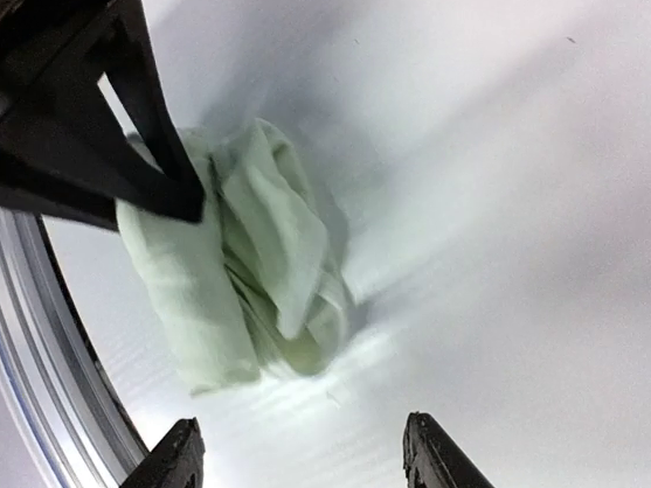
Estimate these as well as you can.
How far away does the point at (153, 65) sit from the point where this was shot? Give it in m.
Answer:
0.109 m
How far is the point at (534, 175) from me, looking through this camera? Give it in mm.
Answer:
115 mm
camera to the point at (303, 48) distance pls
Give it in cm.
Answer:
14.1 cm
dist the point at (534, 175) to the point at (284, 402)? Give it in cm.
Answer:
12.0 cm
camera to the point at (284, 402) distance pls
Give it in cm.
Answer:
14.6 cm
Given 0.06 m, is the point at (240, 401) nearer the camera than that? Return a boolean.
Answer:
false
